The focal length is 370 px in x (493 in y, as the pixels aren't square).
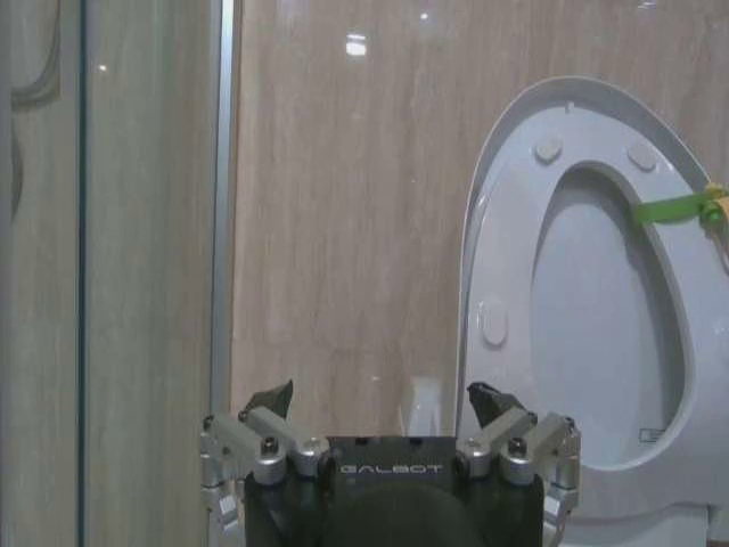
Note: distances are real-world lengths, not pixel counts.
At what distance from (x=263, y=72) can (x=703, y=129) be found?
900 mm

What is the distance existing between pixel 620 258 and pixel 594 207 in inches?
2.51

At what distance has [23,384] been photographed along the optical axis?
2.337 feet

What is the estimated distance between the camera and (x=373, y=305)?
744mm

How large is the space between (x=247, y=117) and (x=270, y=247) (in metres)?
0.197

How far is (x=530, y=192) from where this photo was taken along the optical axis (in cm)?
48.3

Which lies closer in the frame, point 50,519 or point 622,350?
point 622,350

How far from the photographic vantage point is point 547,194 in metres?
0.482

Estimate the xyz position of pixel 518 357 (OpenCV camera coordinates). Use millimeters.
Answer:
(177, 69, 433)

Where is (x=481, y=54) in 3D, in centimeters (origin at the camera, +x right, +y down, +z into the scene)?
(22.8, -33.9, 74.3)

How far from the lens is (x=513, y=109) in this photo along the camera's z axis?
0.518m

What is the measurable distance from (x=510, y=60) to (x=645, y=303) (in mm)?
438

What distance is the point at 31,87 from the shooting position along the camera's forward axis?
0.701 metres

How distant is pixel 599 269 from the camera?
1.691ft

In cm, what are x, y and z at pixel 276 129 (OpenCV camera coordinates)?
(-18.1, -22.1, 73.2)

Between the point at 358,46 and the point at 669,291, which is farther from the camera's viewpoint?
the point at 358,46

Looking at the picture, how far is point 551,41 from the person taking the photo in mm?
747

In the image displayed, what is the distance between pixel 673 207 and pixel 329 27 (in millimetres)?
617

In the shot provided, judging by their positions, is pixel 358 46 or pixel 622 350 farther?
pixel 358 46

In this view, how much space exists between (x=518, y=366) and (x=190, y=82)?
68.5 centimetres

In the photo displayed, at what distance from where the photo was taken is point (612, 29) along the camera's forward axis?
0.750m
